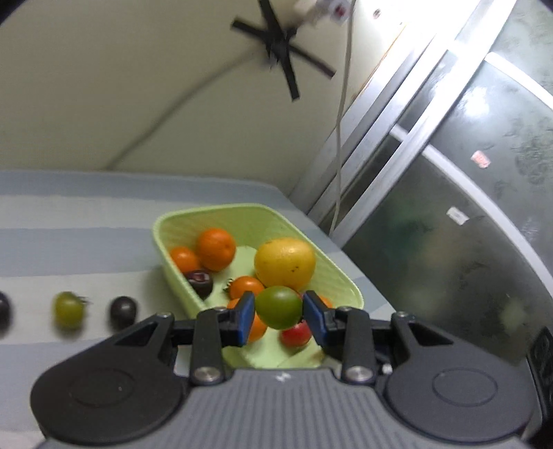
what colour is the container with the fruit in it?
Light green

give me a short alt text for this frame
A robot gripper holds a small round fruit over a container of mixed produce on a striped cloth.

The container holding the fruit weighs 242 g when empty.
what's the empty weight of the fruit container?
The fruit container weighs 242 g when empty.

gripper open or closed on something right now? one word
Closed

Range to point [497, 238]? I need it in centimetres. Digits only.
34.4

